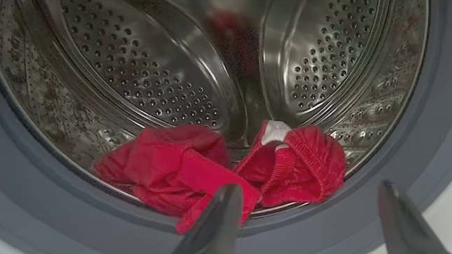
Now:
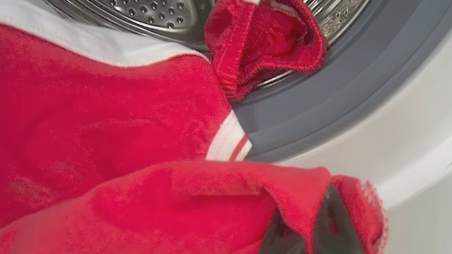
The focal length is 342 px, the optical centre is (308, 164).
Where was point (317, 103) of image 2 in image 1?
[351, 234]
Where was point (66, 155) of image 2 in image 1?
out of view
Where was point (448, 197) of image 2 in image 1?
out of view
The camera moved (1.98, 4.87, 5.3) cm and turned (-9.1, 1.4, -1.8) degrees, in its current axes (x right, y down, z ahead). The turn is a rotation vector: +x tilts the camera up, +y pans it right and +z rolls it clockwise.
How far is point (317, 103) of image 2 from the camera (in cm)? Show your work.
Match in image 1: (351, 234)
Lens distortion: small
Without the rotation = (351, 234) rotated by (9.1, -1.4, 1.8) degrees = (340, 180)
Disparity in y = 180 - 103 = 77 px
Pixels from centre = 180 - 164 = 16 px
Depth = (focal length * move down - pixels from centre * move ahead) / disparity = (342 * 4.87 - 16 * 5.3) / 77 = (1665.54 - 84.8) / 77 = 1580.74 / 77 = 20.5 cm
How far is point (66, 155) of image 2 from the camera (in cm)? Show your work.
Match in image 1: out of view, so can't triangulate
Estimated depth ~ 17.9 cm
